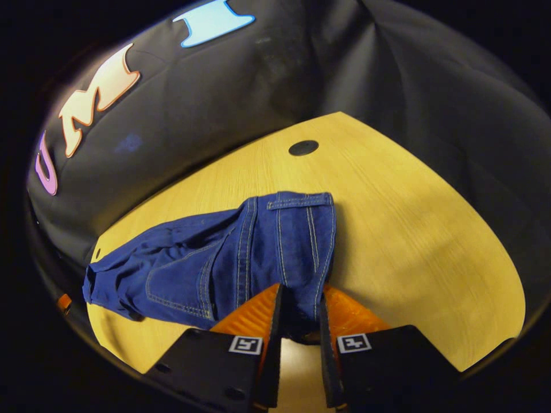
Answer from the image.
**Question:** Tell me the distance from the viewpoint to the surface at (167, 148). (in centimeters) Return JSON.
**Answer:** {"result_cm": 40.4}

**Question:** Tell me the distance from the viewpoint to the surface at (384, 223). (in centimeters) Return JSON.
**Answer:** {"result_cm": 16.2}

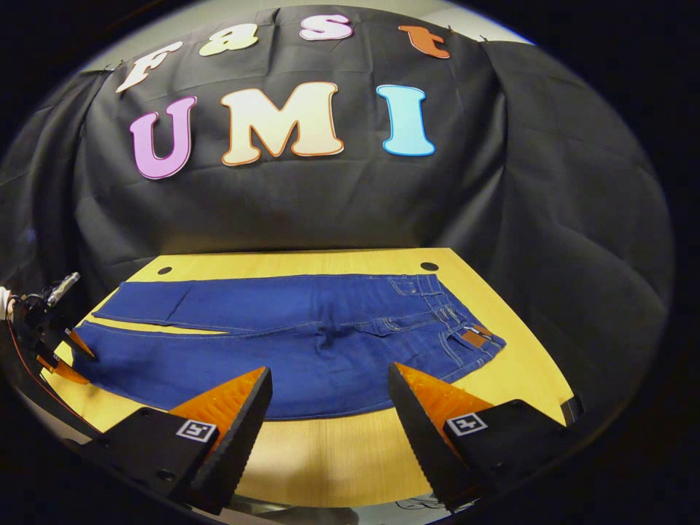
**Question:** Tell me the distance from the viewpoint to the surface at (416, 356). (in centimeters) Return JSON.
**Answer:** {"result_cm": 35.9}

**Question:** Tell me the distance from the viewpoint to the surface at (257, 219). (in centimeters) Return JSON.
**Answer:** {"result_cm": 68.0}

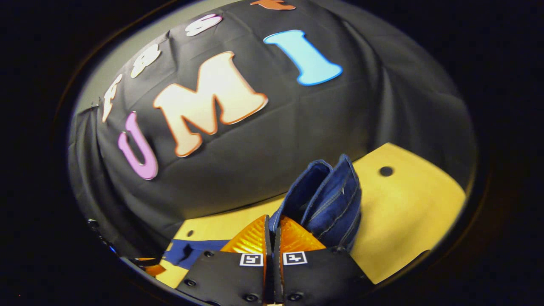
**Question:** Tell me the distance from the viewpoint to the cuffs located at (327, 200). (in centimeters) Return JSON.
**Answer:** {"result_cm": 12.5}

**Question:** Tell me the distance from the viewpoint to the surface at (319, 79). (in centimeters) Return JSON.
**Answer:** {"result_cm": 36.6}

